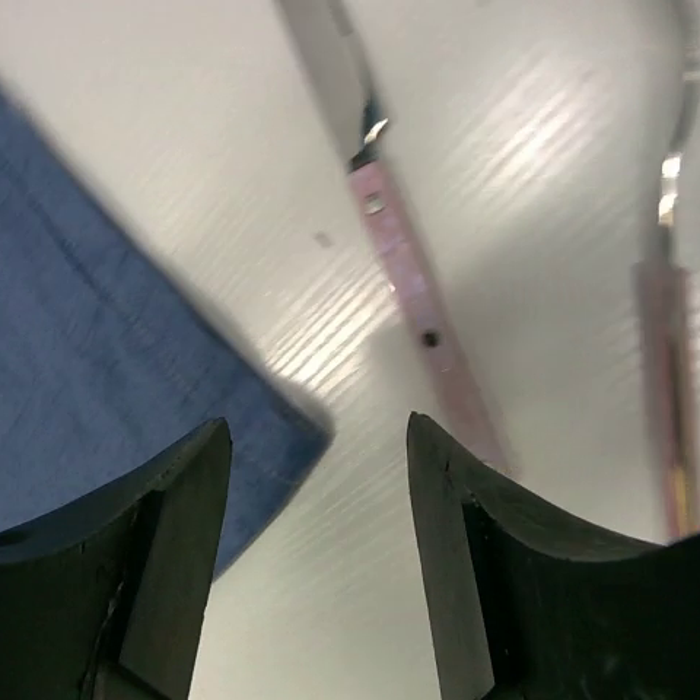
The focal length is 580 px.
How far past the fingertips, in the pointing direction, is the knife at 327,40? 11.2 cm
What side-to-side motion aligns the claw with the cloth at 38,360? 12.0 cm left
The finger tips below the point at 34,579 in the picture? no
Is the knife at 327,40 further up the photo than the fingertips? yes
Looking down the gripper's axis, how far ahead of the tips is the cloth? 7.2 cm
